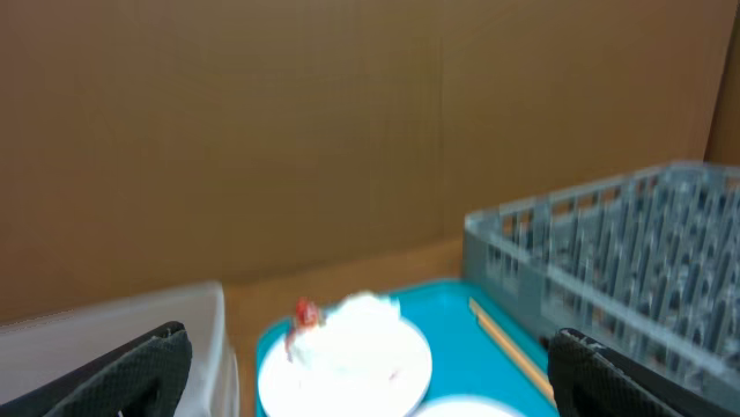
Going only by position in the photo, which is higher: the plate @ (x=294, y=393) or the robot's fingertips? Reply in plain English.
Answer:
The robot's fingertips are higher in the photo.
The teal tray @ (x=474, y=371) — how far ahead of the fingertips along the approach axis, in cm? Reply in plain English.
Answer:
22 centimeters forward.
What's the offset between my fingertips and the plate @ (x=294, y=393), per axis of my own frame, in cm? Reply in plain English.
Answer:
Move the gripper 8 centimeters to the left, 28 centimeters down and 20 centimeters forward.
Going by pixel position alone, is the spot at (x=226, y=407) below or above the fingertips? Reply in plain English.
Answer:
In the picture, the spot at (x=226, y=407) is below the fingertips.
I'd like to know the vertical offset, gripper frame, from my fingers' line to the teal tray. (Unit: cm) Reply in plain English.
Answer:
It's 26 centimeters down.
